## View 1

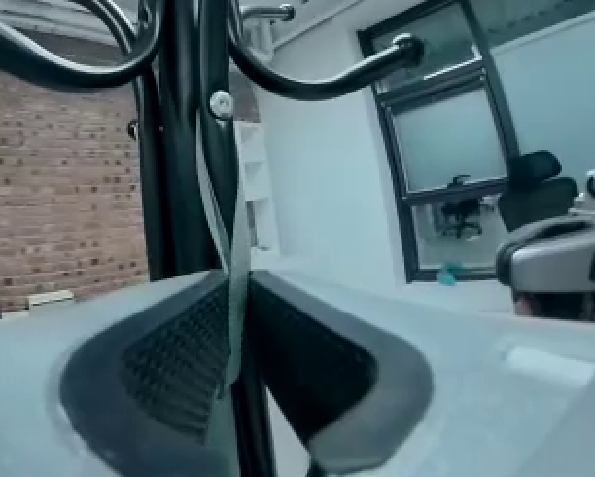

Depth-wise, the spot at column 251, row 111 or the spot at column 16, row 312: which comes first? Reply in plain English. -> Depth-wise, of the spot at column 251, row 111 and the spot at column 16, row 312, the nearer is the spot at column 16, row 312.
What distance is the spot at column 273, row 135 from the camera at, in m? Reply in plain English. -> The range from the camera to the spot at column 273, row 135 is 2.72 m.
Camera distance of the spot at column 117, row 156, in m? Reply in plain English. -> The distance from the camera to the spot at column 117, row 156 is 1.71 m.
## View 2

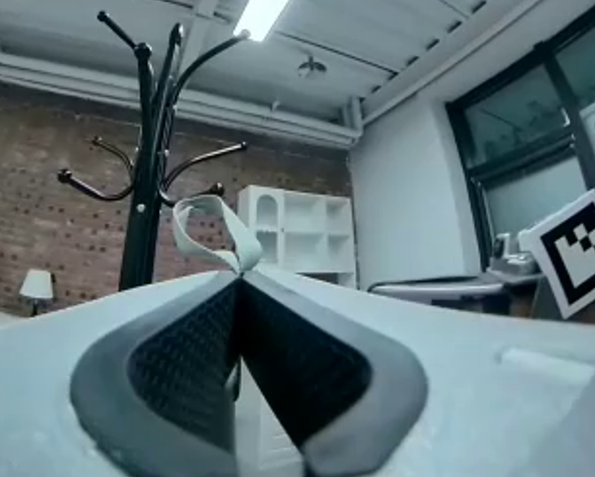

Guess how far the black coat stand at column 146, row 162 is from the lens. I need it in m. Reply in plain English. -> The camera is separated from the black coat stand at column 146, row 162 by 0.41 m.
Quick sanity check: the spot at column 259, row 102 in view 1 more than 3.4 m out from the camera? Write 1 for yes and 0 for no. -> 0
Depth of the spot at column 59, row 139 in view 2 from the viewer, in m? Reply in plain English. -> In camera coordinates, the spot at column 59, row 139 in view 2 has a depth of 1.78 m.
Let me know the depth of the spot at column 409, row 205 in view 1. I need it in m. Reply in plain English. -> The distance between the lens and the spot at column 409, row 205 in view 1 is 2.46 m.
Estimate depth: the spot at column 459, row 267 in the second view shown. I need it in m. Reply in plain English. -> The distance between the lens and the spot at column 459, row 267 in the second view shown is 2.17 m.
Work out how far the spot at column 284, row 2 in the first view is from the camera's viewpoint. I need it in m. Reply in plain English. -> In camera coordinates, the spot at column 284, row 2 in the first view has a depth of 1.96 m.
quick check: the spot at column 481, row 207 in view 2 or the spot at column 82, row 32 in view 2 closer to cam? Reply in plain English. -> Between the spot at column 481, row 207 in view 2 and the spot at column 82, row 32 in view 2, the one closer to the camera is the spot at column 82, row 32 in view 2.
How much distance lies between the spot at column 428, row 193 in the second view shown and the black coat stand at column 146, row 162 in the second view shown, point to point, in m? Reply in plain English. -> The distance separating the spot at column 428, row 193 in the second view shown and the black coat stand at column 146, row 162 in the second view shown is roughly 2.36 m.
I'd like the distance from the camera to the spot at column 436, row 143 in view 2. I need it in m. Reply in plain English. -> The picture puts the spot at column 436, row 143 in view 2 at a depth of 2.26 m.
